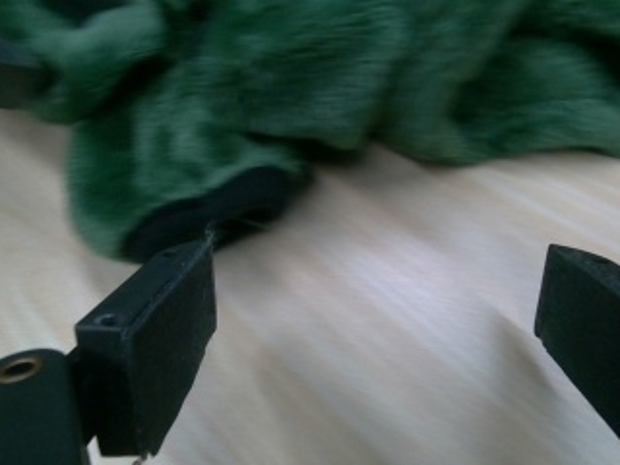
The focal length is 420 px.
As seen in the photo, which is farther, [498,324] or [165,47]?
[165,47]

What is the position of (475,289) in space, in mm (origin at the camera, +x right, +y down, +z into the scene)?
(47, 16, 116)

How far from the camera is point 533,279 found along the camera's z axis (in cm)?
11.5

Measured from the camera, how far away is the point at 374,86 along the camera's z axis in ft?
0.37

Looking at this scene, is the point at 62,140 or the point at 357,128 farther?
the point at 62,140

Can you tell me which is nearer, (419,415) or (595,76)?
(419,415)

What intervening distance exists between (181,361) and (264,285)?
0.189ft

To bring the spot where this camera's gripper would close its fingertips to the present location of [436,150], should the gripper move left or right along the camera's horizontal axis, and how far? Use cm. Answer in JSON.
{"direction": "right", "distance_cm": 2.5}

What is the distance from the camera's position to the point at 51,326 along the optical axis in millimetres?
129

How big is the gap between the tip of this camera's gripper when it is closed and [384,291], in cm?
1.4

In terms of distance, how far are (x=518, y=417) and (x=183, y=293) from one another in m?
0.09

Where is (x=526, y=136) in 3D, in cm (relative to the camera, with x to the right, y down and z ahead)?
(7.1, -3.2, 13.4)

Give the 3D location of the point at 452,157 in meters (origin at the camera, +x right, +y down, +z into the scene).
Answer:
(0.047, -0.024, 0.135)

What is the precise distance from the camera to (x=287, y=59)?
11.1 centimetres

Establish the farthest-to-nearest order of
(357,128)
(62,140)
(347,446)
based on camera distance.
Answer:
(62,140) > (357,128) > (347,446)

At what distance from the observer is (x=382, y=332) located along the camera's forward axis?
11.4 centimetres

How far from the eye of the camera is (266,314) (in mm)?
121

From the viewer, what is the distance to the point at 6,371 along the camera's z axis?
5.0 cm

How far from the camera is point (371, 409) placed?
105 mm

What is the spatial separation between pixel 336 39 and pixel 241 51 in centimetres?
2.6

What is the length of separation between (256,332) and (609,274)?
0.09 meters

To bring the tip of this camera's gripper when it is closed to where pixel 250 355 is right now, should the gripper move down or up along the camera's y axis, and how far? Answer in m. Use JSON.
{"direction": "down", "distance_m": 0.027}

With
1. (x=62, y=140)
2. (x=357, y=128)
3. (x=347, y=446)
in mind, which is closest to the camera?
(x=347, y=446)

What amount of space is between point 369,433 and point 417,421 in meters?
0.01

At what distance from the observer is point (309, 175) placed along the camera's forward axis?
144mm

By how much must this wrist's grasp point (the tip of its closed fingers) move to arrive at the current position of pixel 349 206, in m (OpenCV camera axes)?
(-0.003, -0.015, 0.024)

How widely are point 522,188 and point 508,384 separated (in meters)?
0.06
